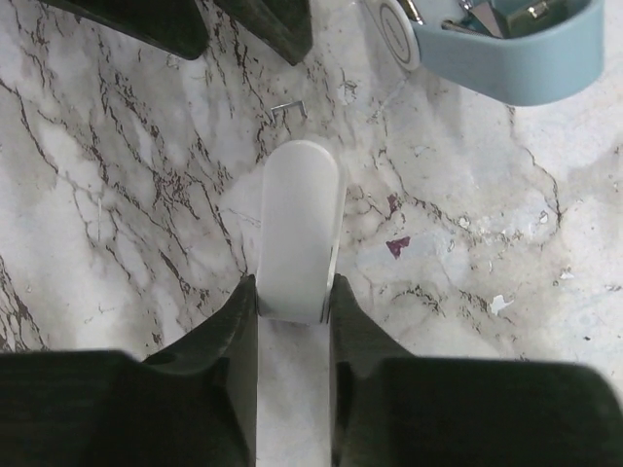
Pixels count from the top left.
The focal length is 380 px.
Relative to the camera, the stapler located at (527, 60) sits at a depth of 80 millimeters.
The photo places the tiny loose staple located at (287, 106) at a depth of 148 millimeters.
In camera coordinates, point (492, 261) has a depth of 148 millimeters.
For point (327, 109) versus point (498, 94), the deeper object is point (327, 109).
The estimated depth of point (43, 57) from the camera is 154 millimeters.
Comparing point (221, 150) and point (339, 337), the smaller distance from the camera belongs to point (339, 337).
Point (578, 142) is at a depth of 142 millimeters.
